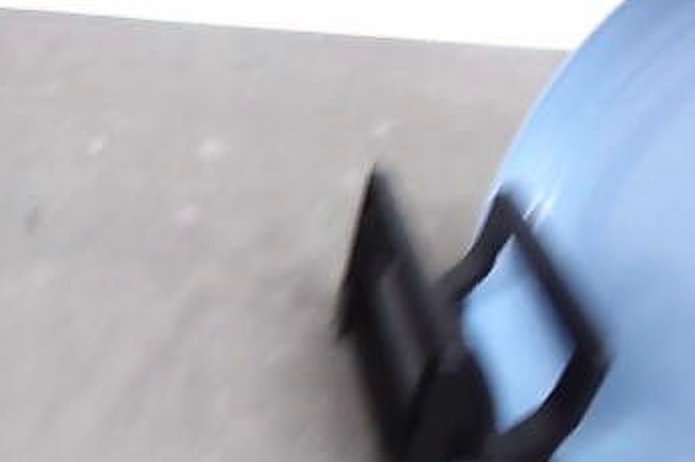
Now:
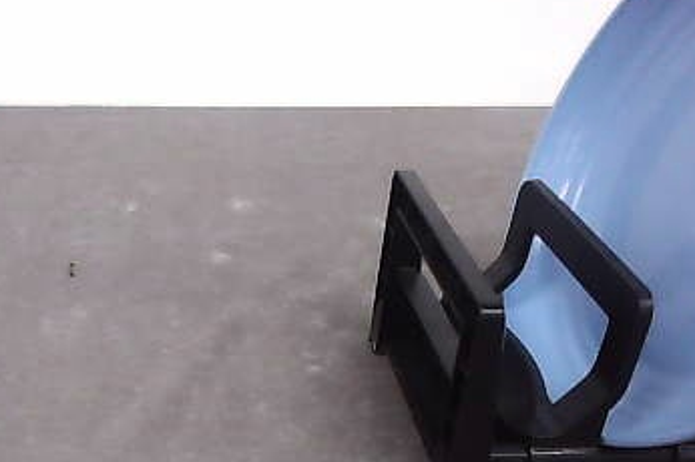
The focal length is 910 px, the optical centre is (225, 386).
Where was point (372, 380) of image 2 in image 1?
[334, 369]
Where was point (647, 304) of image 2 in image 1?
[610, 344]
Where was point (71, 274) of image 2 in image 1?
[32, 226]
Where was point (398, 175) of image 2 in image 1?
[376, 172]
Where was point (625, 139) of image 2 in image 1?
[606, 140]
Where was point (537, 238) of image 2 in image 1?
[508, 242]
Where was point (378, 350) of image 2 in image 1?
[343, 335]
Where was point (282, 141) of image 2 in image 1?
[257, 73]
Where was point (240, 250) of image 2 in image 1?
[208, 205]
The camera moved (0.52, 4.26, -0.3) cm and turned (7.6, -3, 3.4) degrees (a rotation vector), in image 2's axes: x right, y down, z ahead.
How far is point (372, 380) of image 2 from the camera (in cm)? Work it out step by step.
In image 1: (334, 369)
Lens distortion: small
Without the rotation = (334, 369) rotated by (-7.6, 3, -3.4) degrees = (386, 482)
Shift in y = 482 - 380 = 102 px
Pixels from centre = 482 - 386 = 96 px
Depth = (focal length * move down - pixels from centre * move ahead) / shift = (910 * 4.26 - 96 * (-0.3)) / 102 = (3876.6 - (-28.8)) / 102 = 3905.4 / 102 = 38.3 cm
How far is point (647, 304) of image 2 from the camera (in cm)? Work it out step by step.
In image 1: (610, 344)
Lens distortion: small
Without the rotation = (610, 344) rotated by (-7.6, 3, -3.4) degrees = (668, 440)
Shift in y = 440 - 304 = 136 px
Pixels from centre = 440 - 386 = 54 px
Depth = (focal length * move down - pixels from centre * move ahead) / shift = (910 * 4.26 - 54 * (-0.3)) / 136 = (3876.6 - (-16.2)) / 136 = 3892.8 / 136 = 28.6 cm
